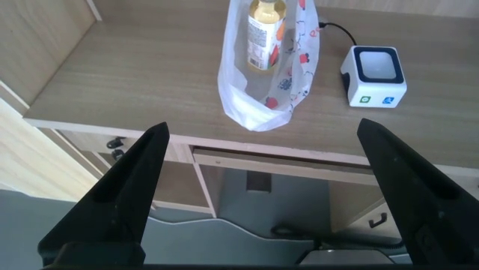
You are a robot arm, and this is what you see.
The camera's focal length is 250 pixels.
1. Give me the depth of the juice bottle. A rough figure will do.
442 millimetres
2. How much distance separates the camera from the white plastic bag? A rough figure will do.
389 millimetres
